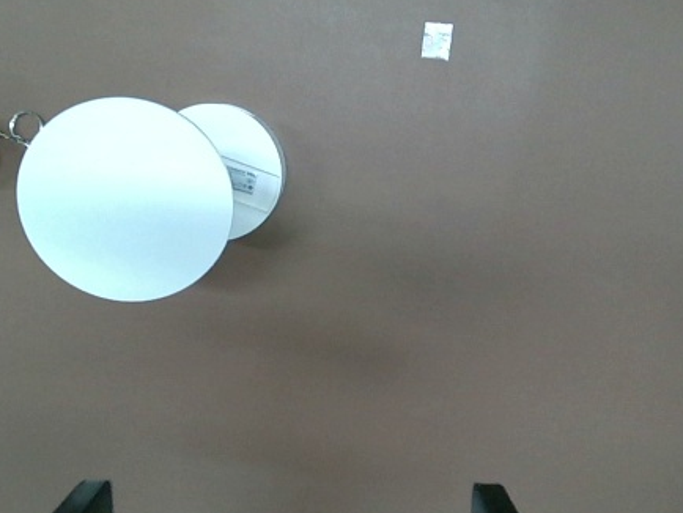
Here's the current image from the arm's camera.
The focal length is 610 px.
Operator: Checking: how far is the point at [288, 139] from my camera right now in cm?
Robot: 54.7cm.
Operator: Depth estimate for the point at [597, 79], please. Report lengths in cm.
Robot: 53.5cm.
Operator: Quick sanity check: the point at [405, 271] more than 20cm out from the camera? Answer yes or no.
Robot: Yes.
